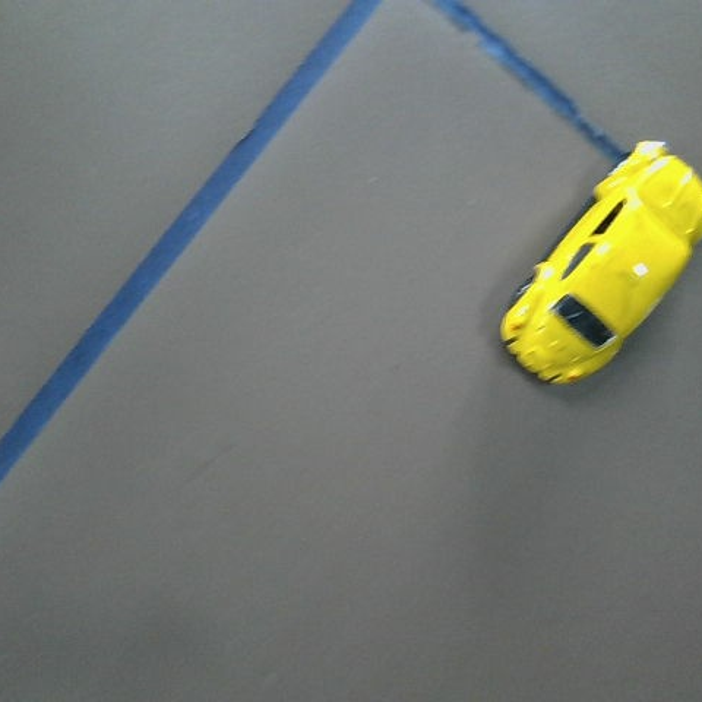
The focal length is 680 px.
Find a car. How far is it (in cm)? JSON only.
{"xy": [598, 284], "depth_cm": 26.2}
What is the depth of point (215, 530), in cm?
27.1
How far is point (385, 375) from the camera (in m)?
0.284
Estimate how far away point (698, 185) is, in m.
0.277
